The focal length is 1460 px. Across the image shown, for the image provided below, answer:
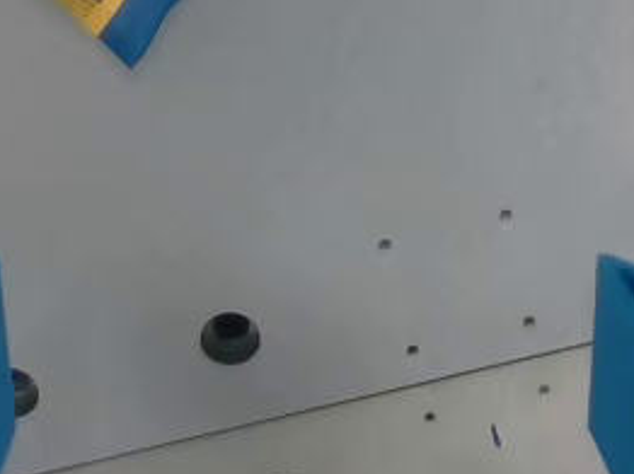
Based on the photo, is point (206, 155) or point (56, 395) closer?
point (206, 155)

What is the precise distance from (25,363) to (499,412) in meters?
0.147

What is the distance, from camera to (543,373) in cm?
44.8

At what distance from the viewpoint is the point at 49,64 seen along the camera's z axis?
0.403 meters

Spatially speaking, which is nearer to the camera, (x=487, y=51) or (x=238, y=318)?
(x=487, y=51)

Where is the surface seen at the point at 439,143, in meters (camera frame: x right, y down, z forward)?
(0.035, -0.027, 0.417)

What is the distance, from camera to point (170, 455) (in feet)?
1.495

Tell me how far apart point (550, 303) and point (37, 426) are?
162 mm

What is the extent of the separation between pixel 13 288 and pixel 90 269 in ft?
0.078

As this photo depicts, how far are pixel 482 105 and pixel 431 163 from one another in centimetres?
2.2

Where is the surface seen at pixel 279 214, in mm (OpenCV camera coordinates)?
(-11, -7, 424)

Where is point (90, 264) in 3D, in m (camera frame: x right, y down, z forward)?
(-0.067, 0.008, 0.429)

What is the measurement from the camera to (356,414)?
0.452m

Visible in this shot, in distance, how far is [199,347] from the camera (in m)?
0.441

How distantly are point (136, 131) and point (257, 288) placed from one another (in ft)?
0.197

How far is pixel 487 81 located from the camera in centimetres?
41.0

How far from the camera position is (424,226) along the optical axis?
0.427m

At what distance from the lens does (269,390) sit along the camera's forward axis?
447mm

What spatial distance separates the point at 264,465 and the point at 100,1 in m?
0.163

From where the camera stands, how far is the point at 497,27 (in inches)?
15.89
